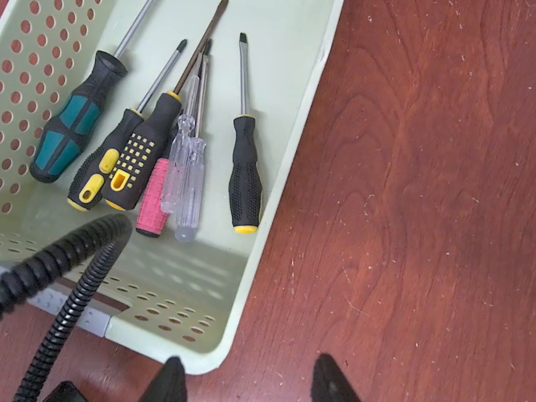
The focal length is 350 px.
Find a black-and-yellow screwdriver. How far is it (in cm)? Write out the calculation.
Location: (243, 185)
Edge pixels: (245, 34), (245, 233)
Size in pixels = 233 - 34 = 199 px
Real size ~ 15.7 cm
Depth = focal length * real size / size in pixels = 350 * 15.7 / 199 = 27.6 cm
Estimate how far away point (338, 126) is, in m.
0.28
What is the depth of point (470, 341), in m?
0.24
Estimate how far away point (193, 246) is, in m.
0.27
